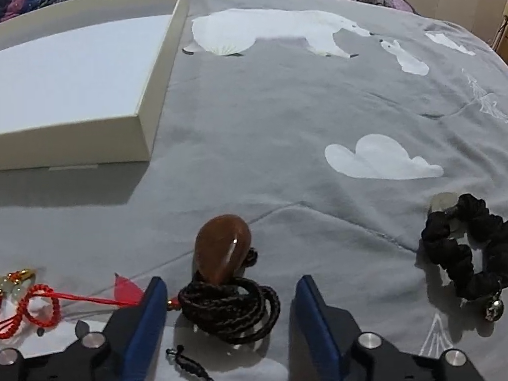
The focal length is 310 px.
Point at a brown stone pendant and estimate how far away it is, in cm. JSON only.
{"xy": [222, 248], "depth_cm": 12.4}
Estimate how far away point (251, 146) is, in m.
0.172
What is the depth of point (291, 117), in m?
0.186
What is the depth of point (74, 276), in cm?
13.0
